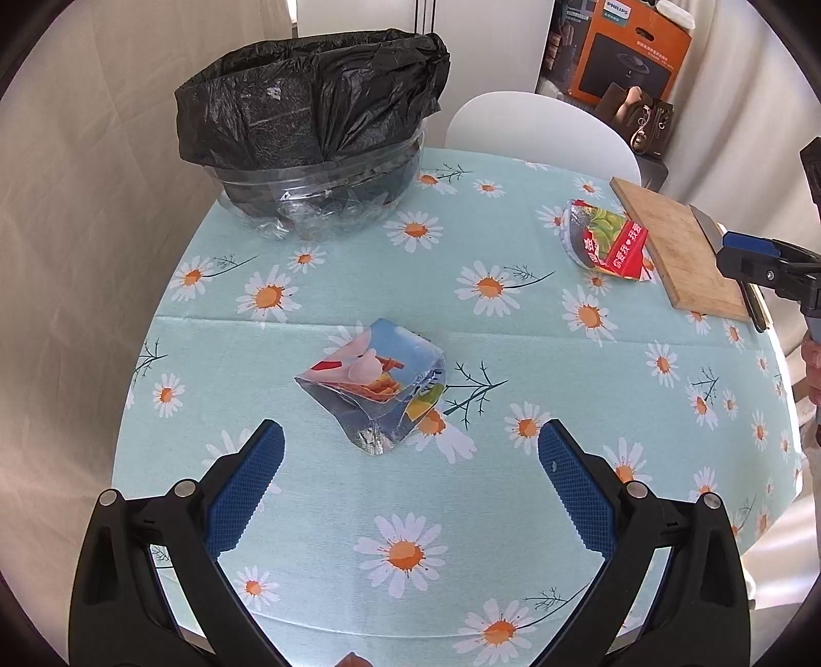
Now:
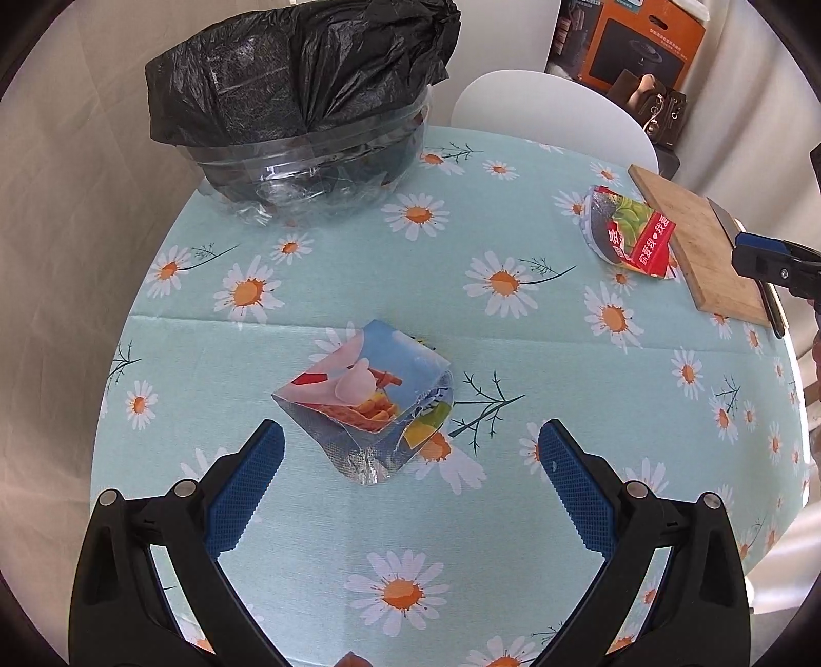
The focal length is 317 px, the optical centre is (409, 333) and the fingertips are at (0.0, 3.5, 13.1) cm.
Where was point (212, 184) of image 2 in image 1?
[232, 201]
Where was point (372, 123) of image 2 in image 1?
[376, 154]
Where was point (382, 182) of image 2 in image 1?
[384, 202]
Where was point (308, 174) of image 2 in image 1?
[323, 196]
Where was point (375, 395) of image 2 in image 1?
[381, 376]
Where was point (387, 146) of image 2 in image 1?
[389, 171]
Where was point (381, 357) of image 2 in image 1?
[386, 347]
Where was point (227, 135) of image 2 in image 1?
[256, 161]
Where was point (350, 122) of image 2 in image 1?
[359, 154]
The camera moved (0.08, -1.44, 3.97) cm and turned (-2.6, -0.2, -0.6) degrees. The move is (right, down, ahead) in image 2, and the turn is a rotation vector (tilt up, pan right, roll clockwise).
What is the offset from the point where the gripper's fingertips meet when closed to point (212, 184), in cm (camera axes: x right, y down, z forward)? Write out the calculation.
Match in image 1: (232, 201)
Lens distortion: too large to triangulate
Estimated depth ≈ 20.9 cm
Right of the camera ≈ -16.8 cm
Down from the camera ≈ -12.7 cm
Offset = (right, down, depth) - fingertips = (-16.8, -12.7, 20.9) - (0.0, 3.5, 13.1) = (-16.8, -16.2, 7.8) cm
Between the fingers? no
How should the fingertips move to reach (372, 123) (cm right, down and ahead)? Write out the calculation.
Match in image 1: (376, 154)
Lens distortion: too large to triangulate
Estimated depth ≈ 16.6 cm
Right of the camera ≈ -2.4 cm
Down from the camera ≈ -13.2 cm
Offset = (right, down, depth) - fingertips = (-2.4, -13.2, 16.6) - (0.0, 3.5, 13.1) = (-2.4, -16.7, 3.5) cm
Between the fingers? no
